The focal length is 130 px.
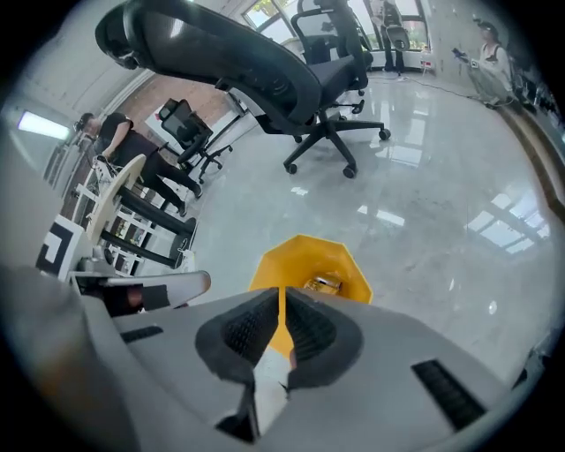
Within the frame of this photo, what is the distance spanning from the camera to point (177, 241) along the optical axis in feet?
3.907

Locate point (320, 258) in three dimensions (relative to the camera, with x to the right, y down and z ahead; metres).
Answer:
(0.093, 0.084, 0.314)

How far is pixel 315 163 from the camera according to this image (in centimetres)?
75.1

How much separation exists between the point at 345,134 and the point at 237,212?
0.925m

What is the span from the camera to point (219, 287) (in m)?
0.671

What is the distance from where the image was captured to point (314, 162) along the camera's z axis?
760 mm

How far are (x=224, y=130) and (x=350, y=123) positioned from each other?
3652 millimetres

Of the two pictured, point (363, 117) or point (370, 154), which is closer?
point (370, 154)

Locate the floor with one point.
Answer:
[423, 203]

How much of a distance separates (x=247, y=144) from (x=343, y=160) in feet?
4.240

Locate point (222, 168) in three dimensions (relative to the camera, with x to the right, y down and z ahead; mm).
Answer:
(-746, -695, 1503)

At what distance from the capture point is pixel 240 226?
0.811m

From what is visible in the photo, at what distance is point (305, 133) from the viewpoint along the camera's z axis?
1.641ft

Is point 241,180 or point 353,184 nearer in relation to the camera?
point 353,184

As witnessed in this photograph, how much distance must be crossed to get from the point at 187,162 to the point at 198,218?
7.562ft

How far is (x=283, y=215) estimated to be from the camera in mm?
684

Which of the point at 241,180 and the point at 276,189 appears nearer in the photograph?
the point at 276,189

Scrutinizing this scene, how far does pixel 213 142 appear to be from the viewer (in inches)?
114.82

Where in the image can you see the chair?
(265, 63)
